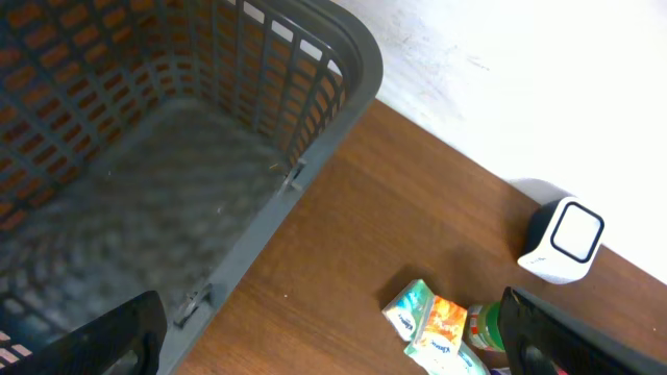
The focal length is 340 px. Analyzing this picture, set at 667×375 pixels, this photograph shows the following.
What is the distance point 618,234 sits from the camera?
23.75 inches

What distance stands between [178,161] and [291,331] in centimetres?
28.2

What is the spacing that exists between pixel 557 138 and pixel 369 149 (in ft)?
0.962

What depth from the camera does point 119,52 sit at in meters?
0.379

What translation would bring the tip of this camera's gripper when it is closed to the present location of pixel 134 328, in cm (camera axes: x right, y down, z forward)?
(-4.9, 0.1, -1.2)

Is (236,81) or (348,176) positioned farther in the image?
(348,176)

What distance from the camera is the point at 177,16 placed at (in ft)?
1.278

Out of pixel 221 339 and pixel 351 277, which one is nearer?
pixel 221 339

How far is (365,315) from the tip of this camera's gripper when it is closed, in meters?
0.422

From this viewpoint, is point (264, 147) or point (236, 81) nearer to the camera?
point (236, 81)

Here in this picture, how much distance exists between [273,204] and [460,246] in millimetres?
430

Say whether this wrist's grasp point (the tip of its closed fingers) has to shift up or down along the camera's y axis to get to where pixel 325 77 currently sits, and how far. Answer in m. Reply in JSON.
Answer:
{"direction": "up", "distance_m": 0.152}

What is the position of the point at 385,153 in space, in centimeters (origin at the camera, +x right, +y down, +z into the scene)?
(8.9, -6.2, 60.2)

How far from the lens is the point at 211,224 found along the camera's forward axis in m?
0.455

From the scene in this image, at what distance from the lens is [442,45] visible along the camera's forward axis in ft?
1.631

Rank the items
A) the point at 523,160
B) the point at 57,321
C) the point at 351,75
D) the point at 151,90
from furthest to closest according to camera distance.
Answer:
the point at 523,160 → the point at 151,90 → the point at 57,321 → the point at 351,75

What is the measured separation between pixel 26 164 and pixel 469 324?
0.585m

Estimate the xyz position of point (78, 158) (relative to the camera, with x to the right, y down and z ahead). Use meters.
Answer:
(-0.318, -0.037, 0.416)

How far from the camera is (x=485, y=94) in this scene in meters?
0.525

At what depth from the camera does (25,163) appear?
13.95 inches

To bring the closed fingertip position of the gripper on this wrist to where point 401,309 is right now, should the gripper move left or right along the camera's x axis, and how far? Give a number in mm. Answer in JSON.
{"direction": "right", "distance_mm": 95}

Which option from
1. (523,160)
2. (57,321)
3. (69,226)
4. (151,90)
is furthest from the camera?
(523,160)

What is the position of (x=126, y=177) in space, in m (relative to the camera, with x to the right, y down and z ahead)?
(-0.279, -0.015, 0.450)

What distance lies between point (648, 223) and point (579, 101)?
0.894ft

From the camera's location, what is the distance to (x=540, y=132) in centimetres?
52.6

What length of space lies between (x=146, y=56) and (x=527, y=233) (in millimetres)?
657

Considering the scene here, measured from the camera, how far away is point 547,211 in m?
0.572
